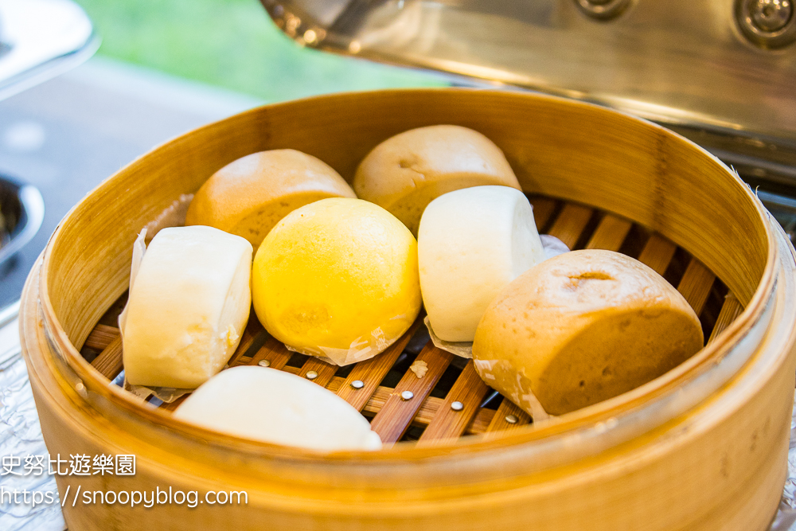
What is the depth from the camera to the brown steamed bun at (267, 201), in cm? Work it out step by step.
Edges: (185, 225), (312, 156)
Physical span across the line of sight ≈ 5.2 cm
Span in the image = √((312 - 185)² + (225 - 156)²) = 145 px
Focal length ≈ 1490 px
Distance = focal length × physical span / span in the image = 1490 × 5.2 / 145 = 53.4 cm
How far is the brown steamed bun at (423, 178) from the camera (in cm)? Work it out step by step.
Edges: (358, 197), (490, 139)
Physical span across the line of sight ≈ 5.3 cm
Span in the image = √((490 - 358)² + (197 - 139)²) = 144 px
Distance = focal length × physical span / span in the image = 1490 × 5.3 / 144 = 54.8 cm
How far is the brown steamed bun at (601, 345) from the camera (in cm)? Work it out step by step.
Edges: (482, 379), (671, 284)
Physical span across the line of sight ≈ 6.8 cm
Span in the image = √((671 - 482)² + (379 - 284)²) = 212 px
Distance = focal length × physical span / span in the image = 1490 × 6.8 / 212 = 47.8 cm
